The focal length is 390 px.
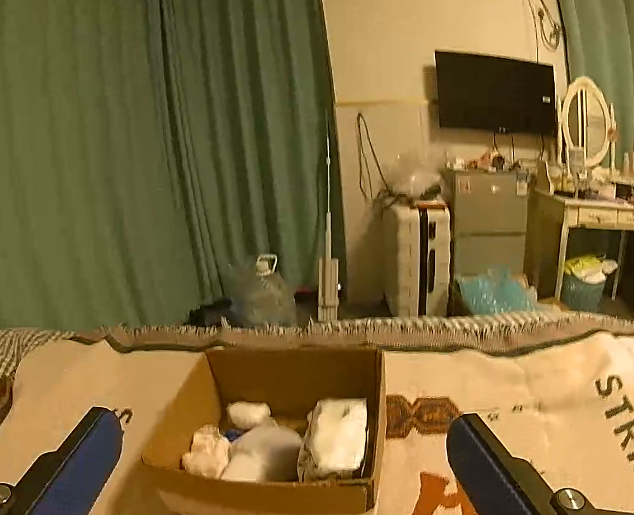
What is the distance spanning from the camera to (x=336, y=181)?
214.3 cm

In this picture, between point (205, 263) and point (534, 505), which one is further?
point (205, 263)

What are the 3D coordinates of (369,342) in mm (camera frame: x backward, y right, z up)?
(-616, 86, -135)

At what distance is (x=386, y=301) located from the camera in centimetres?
226.4

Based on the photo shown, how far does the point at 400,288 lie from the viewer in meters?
1.840

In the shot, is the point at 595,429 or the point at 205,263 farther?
the point at 205,263

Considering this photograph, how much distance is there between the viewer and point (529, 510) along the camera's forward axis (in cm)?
6.2

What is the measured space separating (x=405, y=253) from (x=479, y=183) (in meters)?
0.488

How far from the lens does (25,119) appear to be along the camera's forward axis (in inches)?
36.93

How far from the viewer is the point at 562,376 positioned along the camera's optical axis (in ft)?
1.536

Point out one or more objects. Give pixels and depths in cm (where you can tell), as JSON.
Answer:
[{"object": "water jug", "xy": [264, 295]}, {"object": "white packet", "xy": [337, 434], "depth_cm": 30.2}, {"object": "dressing table", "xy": [603, 222], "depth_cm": 160.5}, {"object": "cream blanket", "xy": [559, 446], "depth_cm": 36.9}, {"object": "suitcase", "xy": [416, 260], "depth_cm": 178.7}]

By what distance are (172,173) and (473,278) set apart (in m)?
1.682

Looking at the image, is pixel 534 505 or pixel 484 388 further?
pixel 484 388

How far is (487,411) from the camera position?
445 millimetres

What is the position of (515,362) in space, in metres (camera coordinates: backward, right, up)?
(-0.531, 0.308, -0.152)

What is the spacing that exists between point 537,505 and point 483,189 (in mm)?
1827

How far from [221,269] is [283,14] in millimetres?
1574

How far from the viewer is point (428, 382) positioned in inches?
20.30
